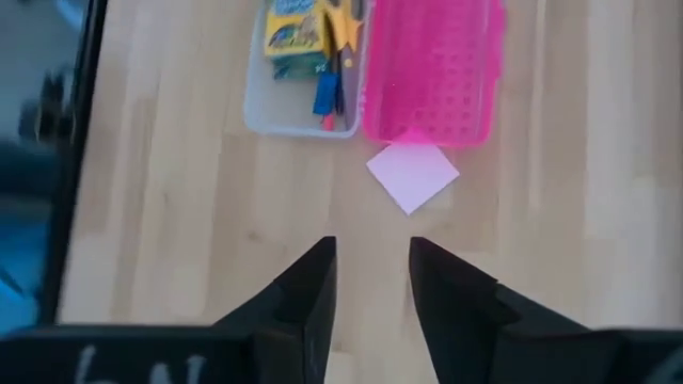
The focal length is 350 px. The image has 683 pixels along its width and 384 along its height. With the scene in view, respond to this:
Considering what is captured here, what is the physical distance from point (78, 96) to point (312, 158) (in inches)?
12.66

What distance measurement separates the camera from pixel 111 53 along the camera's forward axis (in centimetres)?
45.4

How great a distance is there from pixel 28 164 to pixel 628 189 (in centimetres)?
72.4

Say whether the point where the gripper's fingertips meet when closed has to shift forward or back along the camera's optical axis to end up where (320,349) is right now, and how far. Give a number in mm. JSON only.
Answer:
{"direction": "back", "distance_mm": 36}

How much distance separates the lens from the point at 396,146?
15.75 inches

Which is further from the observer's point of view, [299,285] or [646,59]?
[646,59]

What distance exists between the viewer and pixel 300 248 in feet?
1.32

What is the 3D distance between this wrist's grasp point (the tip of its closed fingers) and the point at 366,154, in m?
0.30

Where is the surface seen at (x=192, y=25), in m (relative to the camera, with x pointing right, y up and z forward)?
(-0.192, 0.218, 0.445)

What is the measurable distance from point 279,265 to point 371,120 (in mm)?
200

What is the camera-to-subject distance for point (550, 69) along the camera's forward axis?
391 millimetres

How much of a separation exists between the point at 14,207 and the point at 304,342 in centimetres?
56.5

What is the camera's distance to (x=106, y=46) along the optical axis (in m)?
0.46

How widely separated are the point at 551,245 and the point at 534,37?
0.786 feet

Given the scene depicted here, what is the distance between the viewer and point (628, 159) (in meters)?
0.37

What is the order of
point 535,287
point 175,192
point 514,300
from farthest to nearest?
point 175,192, point 535,287, point 514,300

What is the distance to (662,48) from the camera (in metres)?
0.38

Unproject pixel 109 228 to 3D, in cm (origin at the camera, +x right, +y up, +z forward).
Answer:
(-29.1, -4.6, 43.0)

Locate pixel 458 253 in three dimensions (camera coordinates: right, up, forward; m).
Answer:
(0.132, -0.068, 0.383)

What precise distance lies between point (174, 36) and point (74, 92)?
14.7cm

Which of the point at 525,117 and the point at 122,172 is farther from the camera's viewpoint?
the point at 122,172

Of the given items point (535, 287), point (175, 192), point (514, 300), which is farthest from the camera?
point (175, 192)

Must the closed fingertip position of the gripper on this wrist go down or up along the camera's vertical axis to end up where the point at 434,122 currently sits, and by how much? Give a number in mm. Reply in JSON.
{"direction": "up", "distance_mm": 98}

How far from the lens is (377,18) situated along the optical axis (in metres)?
0.42

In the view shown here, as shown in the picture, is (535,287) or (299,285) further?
(535,287)

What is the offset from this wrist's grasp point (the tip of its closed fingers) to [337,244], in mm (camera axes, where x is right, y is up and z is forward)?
(-13, -42, 288)

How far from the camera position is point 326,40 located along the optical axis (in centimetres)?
38.8
